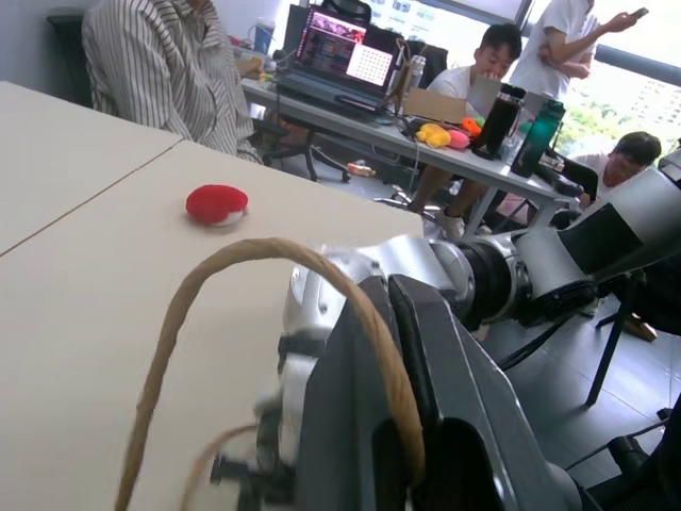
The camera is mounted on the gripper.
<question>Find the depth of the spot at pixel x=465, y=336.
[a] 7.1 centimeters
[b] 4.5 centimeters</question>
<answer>[a]</answer>
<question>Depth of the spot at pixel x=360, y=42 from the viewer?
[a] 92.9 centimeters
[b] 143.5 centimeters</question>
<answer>[b]</answer>
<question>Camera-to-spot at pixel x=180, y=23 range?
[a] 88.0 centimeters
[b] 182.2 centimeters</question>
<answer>[a]</answer>
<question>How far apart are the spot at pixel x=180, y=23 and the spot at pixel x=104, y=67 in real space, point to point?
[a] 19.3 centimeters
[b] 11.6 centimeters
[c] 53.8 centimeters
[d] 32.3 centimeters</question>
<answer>[a]</answer>
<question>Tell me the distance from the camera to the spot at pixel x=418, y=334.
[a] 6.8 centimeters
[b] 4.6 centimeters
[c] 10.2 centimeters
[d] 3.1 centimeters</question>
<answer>[a]</answer>
